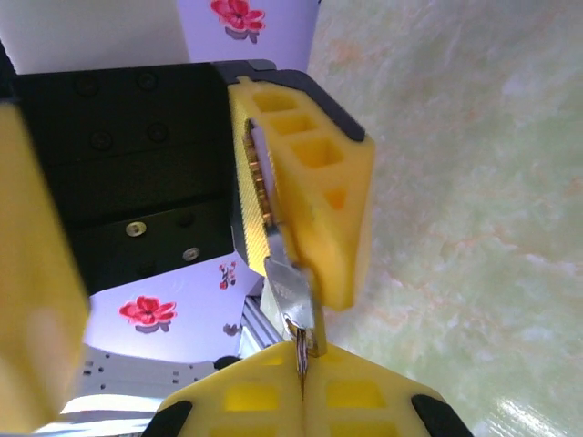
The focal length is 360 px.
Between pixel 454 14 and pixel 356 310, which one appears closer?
pixel 454 14

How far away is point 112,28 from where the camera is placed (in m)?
0.108

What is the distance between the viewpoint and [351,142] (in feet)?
0.269

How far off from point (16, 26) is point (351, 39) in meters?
0.559

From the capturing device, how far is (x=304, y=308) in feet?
0.244

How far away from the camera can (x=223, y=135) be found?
112 mm

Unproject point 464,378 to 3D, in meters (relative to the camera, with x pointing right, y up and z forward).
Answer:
(0.147, -0.137, 0.303)

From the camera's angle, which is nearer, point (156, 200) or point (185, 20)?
point (156, 200)

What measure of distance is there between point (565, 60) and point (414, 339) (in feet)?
0.895

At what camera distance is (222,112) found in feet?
0.353

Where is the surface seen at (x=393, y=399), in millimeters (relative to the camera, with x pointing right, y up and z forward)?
(18, -32, 62)

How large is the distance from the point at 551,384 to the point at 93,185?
0.301 m

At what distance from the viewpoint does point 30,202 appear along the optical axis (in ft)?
0.236

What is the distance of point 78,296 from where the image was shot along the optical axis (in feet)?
0.323

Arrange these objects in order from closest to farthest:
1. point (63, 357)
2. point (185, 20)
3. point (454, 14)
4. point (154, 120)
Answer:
point (63, 357), point (154, 120), point (454, 14), point (185, 20)

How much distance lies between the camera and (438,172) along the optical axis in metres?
0.365

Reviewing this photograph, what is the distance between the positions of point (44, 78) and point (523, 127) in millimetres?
323
